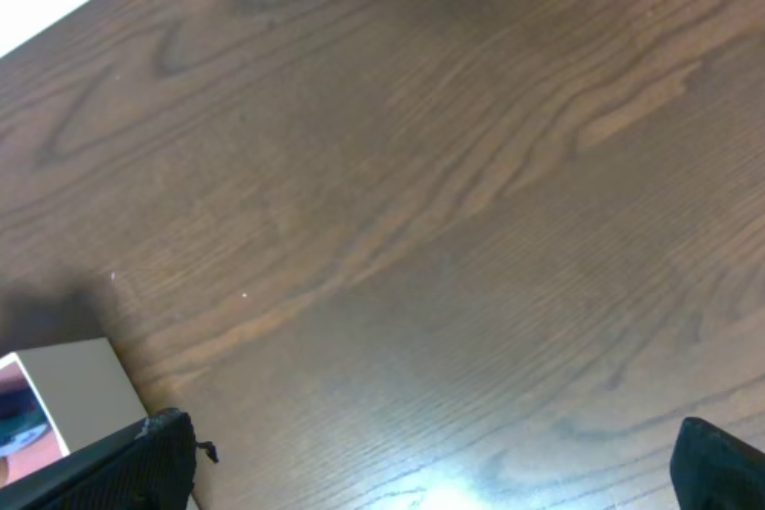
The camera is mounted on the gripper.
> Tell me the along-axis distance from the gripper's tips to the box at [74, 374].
24.1cm.
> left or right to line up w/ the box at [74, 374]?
Left.
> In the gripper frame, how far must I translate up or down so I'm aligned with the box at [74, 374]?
Down by 16.0cm.
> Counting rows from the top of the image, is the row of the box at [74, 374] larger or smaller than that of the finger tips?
Smaller.
